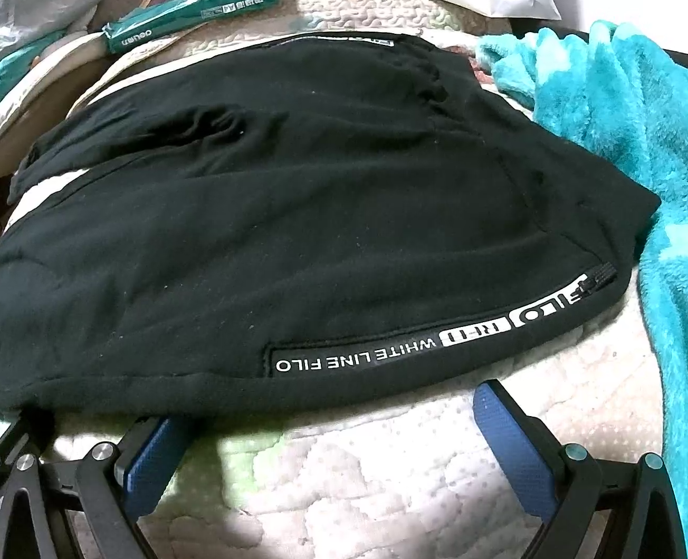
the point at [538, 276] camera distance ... 13.2 centimetres.
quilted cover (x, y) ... [370, 504]
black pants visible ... True.
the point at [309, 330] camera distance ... 11.5 centimetres.
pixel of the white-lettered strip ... [427, 340]
